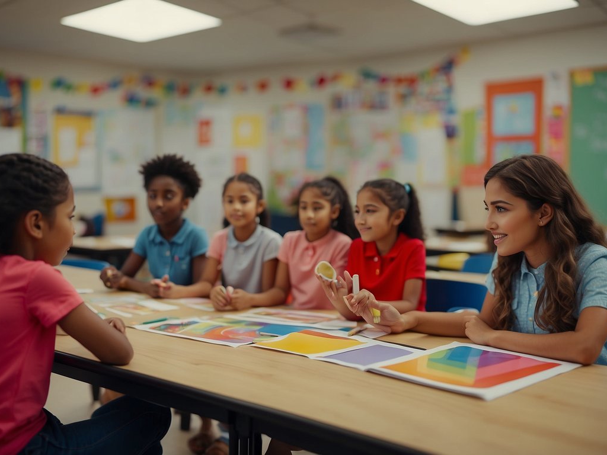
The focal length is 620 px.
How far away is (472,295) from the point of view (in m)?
2.31

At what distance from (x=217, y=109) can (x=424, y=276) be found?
5.34 m

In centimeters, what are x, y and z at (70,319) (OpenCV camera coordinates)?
(-50, 20, 131)

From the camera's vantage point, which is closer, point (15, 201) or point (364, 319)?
point (15, 201)

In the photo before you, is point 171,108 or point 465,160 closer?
point 465,160

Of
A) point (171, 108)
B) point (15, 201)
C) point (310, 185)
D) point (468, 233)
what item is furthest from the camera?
point (171, 108)

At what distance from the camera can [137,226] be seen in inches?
279

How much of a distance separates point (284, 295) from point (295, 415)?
1.31m

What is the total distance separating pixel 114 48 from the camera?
227 inches

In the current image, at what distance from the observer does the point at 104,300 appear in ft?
7.51

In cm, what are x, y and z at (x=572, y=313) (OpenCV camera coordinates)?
(66, 21, 156)

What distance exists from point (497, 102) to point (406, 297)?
12.6ft

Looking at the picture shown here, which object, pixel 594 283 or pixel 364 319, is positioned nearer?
pixel 594 283

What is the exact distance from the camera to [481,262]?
10.8 feet

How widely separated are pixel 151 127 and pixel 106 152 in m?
0.68

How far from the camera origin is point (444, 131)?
5.72m

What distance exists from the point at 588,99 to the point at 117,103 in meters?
4.62

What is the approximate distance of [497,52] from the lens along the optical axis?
17.7 feet

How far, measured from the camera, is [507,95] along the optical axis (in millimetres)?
5383

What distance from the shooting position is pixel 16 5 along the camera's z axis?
4.17 meters

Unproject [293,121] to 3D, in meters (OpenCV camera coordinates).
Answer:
(-0.11, -1.13, 6.66)

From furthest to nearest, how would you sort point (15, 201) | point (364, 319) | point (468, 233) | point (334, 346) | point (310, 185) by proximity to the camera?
point (468, 233) → point (310, 185) → point (364, 319) → point (334, 346) → point (15, 201)

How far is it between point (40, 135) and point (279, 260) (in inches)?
175
